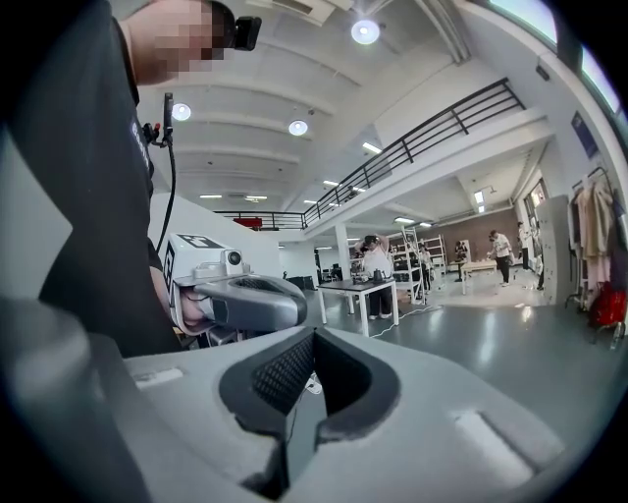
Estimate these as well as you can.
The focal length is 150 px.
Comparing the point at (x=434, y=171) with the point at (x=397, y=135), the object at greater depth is the point at (x=397, y=135).
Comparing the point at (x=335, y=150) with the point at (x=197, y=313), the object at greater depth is the point at (x=335, y=150).
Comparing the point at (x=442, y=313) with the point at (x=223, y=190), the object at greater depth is the point at (x=223, y=190).
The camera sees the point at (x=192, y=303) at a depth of 0.4 feet.
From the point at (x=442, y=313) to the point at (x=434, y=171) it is 7.5 feet.
